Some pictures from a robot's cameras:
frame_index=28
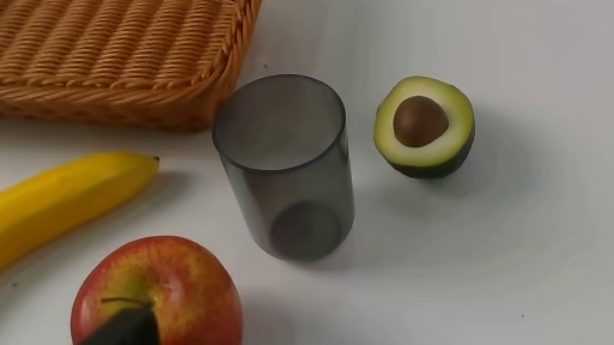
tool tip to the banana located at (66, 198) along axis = 0.290 m.
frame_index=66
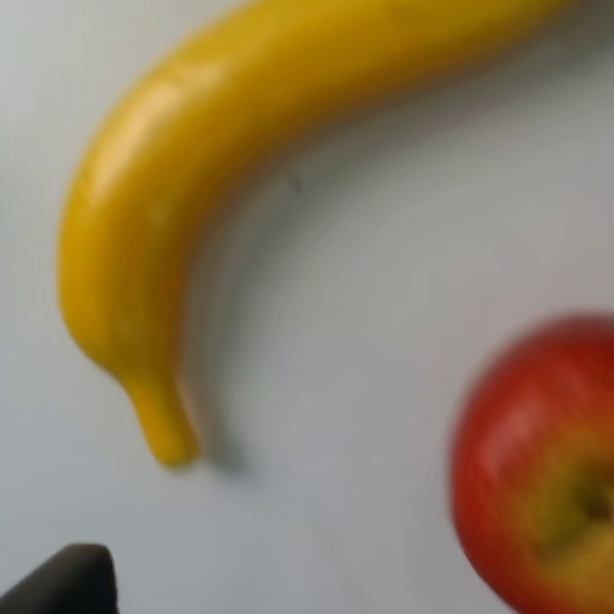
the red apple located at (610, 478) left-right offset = 0.045 m right.
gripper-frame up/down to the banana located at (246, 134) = 0.027 m up.
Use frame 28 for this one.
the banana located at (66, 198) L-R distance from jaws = 0.191 m left.
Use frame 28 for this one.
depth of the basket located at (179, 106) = 0.471 m.
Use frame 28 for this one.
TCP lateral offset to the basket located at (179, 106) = 0.135 m left.
